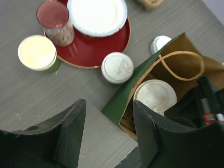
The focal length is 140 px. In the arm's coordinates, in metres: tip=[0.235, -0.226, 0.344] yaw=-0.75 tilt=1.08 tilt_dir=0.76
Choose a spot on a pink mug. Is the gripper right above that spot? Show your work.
Pink mug: at (56, 21)
Going straight down, the gripper lands at: (97, 108)
Offset right in the image ≈ -0.121 m
Offset up in the image ≈ 0.230 m
Image right, in the arm's axes = (cos(yaw), sin(yaw)) = (cos(-0.75), sin(-0.75)) = (0.732, -0.682)
Image up, in the arm's axes = (-sin(yaw), cos(yaw)) = (0.682, 0.732)
Move = offset right * image right + offset up * image up = -0.121 * (0.732, -0.682) + 0.230 * (0.682, 0.732) = (0.068, 0.251) m
Goal = tip + move = (0.235, -0.226) + (0.068, 0.251) = (0.303, 0.025) m
Distance to move = sqrt(0.068^2 + 0.251^2) = 0.260 m
Lined up (within 0.02 m)? 0.260 >= 0.02, so no
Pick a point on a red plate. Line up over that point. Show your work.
Red plate: at (94, 52)
Going straight down, the gripper lands at: (97, 108)
Offset right in the image ≈ -0.016 m
Offset up in the image ≈ 0.199 m
Image right, in the arm's axes = (cos(yaw), sin(yaw)) = (cos(-0.75), sin(-0.75)) = (0.732, -0.682)
Image up, in the arm's axes = (-sin(yaw), cos(yaw)) = (0.682, 0.732)
Move = offset right * image right + offset up * image up = -0.016 * (0.732, -0.682) + 0.199 * (0.682, 0.732) = (0.124, 0.157) m
Goal = tip + move = (0.235, -0.226) + (0.124, 0.157) = (0.359, -0.069) m
Distance to move = sqrt(0.124^2 + 0.157^2) = 0.200 m
Already lined up (within 0.02 m)? 0.200 >= 0.02, so no
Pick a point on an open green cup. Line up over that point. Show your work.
Open green cup: at (37, 52)
Going straight down, the gripper lands at: (97, 108)
Offset right in the image ≈ -0.161 m
Offset up in the image ≈ 0.137 m
Image right, in the arm's axes = (cos(yaw), sin(yaw)) = (cos(-0.75), sin(-0.75)) = (0.732, -0.682)
Image up, in the arm's axes = (-sin(yaw), cos(yaw)) = (0.682, 0.732)
Move = offset right * image right + offset up * image up = -0.161 * (0.732, -0.682) + 0.137 * (0.682, 0.732) = (-0.024, 0.210) m
Goal = tip + move = (0.235, -0.226) + (-0.024, 0.210) = (0.211, -0.016) m
Distance to move = sqrt((-0.024)^2 + 0.210^2) = 0.211 m
Already lined up (within 0.02 m)? 0.211 >= 0.02, so no
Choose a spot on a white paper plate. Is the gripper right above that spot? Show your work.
White paper plate: at (97, 15)
Going straight down, the gripper lands at: (97, 108)
Offset right in the image ≈ -0.010 m
Offset up in the image ≈ 0.329 m
Image right, in the arm's axes = (cos(yaw), sin(yaw)) = (cos(-0.75), sin(-0.75)) = (0.732, -0.682)
Image up, in the arm's axes = (-sin(yaw), cos(yaw)) = (0.682, 0.732)
Move = offset right * image right + offset up * image up = -0.010 * (0.732, -0.682) + 0.329 * (0.682, 0.732) = (0.217, 0.248) m
Goal = tip + move = (0.235, -0.226) + (0.217, 0.248) = (0.452, 0.022) m
Distance to move = sqrt(0.217^2 + 0.248^2) = 0.330 m
Lined up (within 0.02 m)? 0.330 >= 0.02, so no
